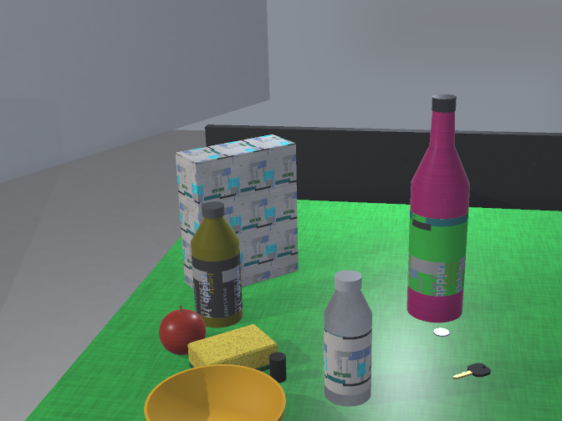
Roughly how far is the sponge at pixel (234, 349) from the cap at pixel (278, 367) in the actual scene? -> The sponge at pixel (234, 349) and the cap at pixel (278, 367) are 2 inches apart.
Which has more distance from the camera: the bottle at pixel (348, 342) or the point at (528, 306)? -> Of the point at (528, 306) and the bottle at pixel (348, 342), the more remote from the camera is the point at (528, 306).
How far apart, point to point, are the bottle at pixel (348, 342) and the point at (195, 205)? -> Straight-line distance, the bottle at pixel (348, 342) to the point at (195, 205): 14 inches.
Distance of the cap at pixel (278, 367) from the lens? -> The camera is separated from the cap at pixel (278, 367) by 37 inches.
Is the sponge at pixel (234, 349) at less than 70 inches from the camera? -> Yes
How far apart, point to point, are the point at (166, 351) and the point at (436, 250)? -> The actual distance between the point at (166, 351) and the point at (436, 250) is close to 15 inches.
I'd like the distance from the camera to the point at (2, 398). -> The depth at the point at (2, 398) is 101 inches.
